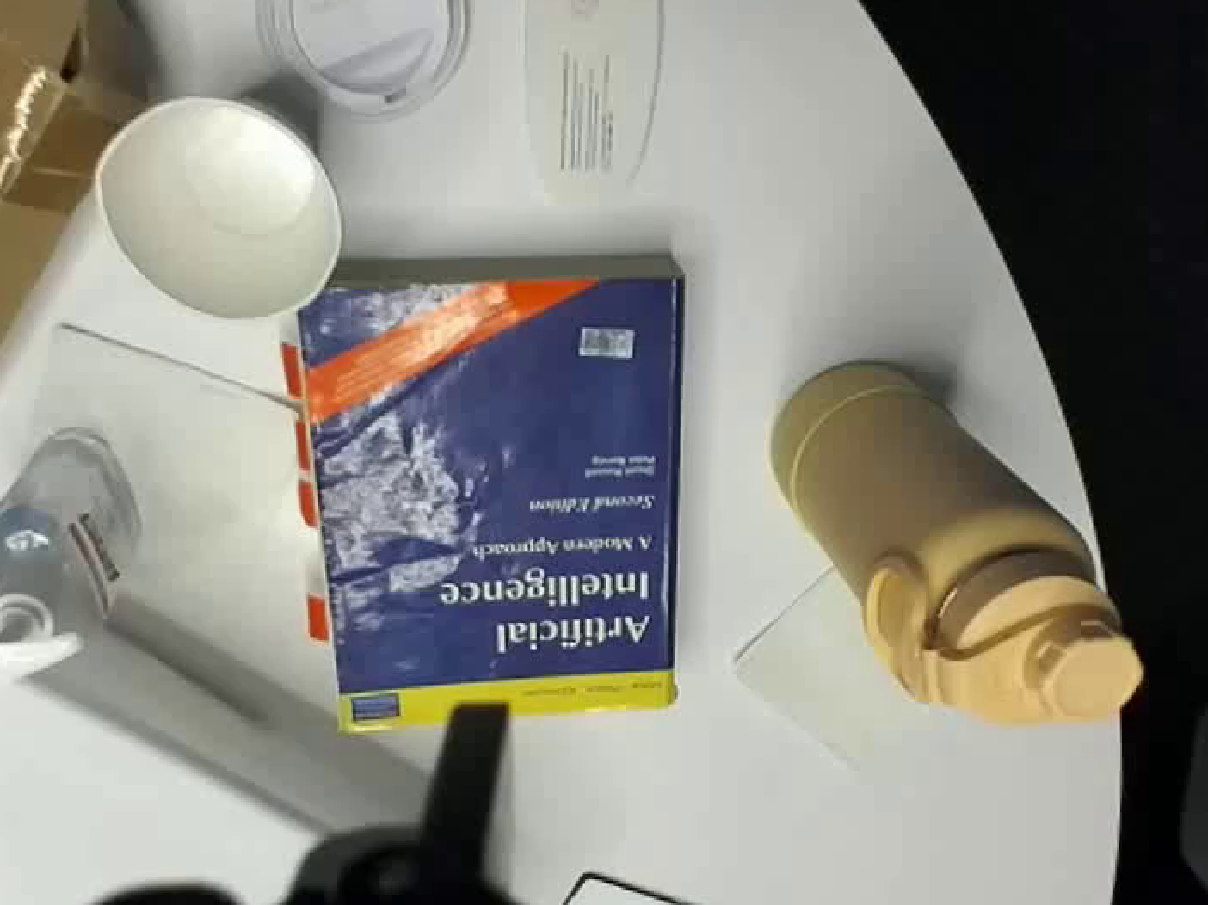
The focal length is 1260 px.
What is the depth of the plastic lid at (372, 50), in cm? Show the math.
Physical size ≈ 8.4 cm
Edges: (272, 50), (462, 50)
Size in the image = 462 - 272 = 190 px
Distance = focal length × physical size / size in the image = 1260 × 8.4 / 190 = 55.7 cm
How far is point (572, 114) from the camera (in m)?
0.597
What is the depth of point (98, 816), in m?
0.626
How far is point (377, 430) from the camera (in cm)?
60.7
